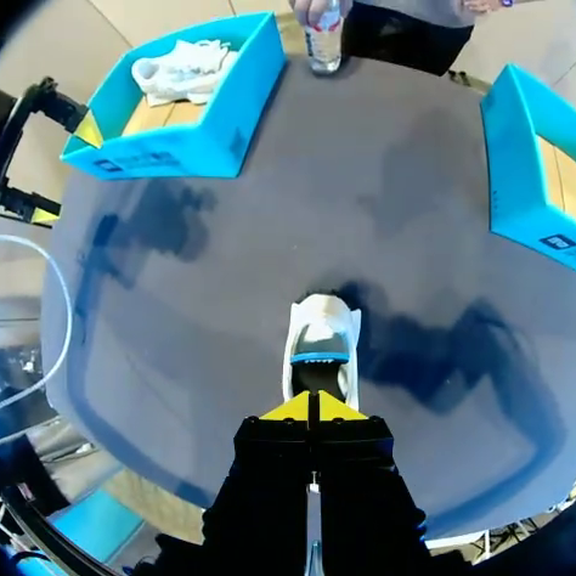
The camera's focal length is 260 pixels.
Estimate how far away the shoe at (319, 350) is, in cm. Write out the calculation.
Physical size ≈ 7.4 cm
Opposite edges: (284, 350), (355, 352)
Size in the image = √((355 - 284)² + (352 - 350)²) = 71 px
Distance = focal length · physical size / size in the image = 260 · 7.4 / 71 = 27.1 cm
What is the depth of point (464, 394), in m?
0.334
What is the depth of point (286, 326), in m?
0.351
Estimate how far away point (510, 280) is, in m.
0.328
